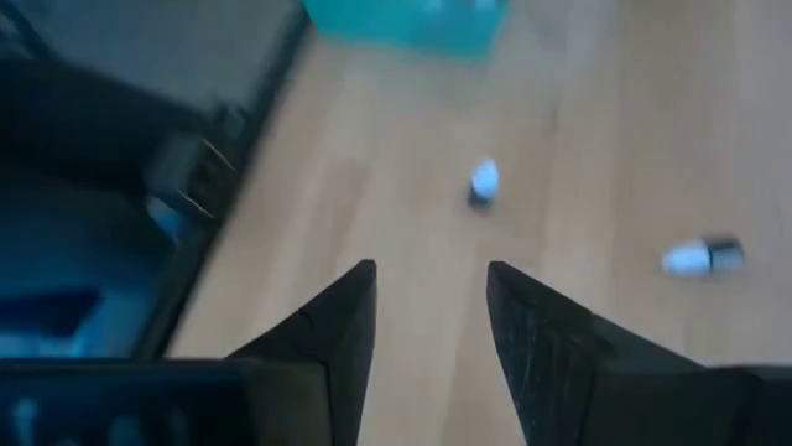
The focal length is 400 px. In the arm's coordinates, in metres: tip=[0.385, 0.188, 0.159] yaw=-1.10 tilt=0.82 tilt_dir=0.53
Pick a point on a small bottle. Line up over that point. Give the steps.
Small bottle: pixel (483, 181)
Going straight down, the gripper lands at: (425, 362)
Offset right in the picture ≈ 0.042 m
Offset up in the picture ≈ 0.114 m
Picture right, in the arm's axes = (cos(yaw), sin(yaw)) = (cos(-1.10), sin(-1.10)) = (0.454, -0.891)
Picture up, in the arm's axes = (-sin(yaw), cos(yaw)) = (0.891, 0.454)
Move = offset right × picture right + offset up × picture up = 0.042 × (0.454, -0.891) + 0.114 × (0.891, 0.454) = (0.121, 0.014) m
New position = tip + move = (0.385, 0.188) + (0.121, 0.014) = (0.506, 0.202) m
Length of the move = √(0.121² + 0.014²) = 0.122 m
Lined up already (within 0.02 m)? 0.122 ≥ 0.02, so no
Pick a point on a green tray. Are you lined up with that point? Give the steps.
Green tray: pixel (408, 26)
Going straight down, the gripper lands at: (425, 362)
Offset right in the picture ≈ -0.006 m
Offset up in the picture ≈ 0.264 m
Picture right, in the arm's axes = (cos(yaw), sin(yaw)) = (cos(-1.10), sin(-1.10)) = (0.454, -0.891)
Picture up, in the arm's axes = (-sin(yaw), cos(yaw)) = (0.891, 0.454)
Move = offset right × picture right + offset up × picture up = -0.006 × (0.454, -0.891) + 0.264 × (0.891, 0.454) = (0.233, 0.125) m
New position = tip + move = (0.385, 0.188) + (0.233, 0.125) = (0.618, 0.313) m
Length of the move = √(0.233² + 0.125²) = 0.264 m
Lined up (within 0.02 m)? 0.264 ≥ 0.02, so no
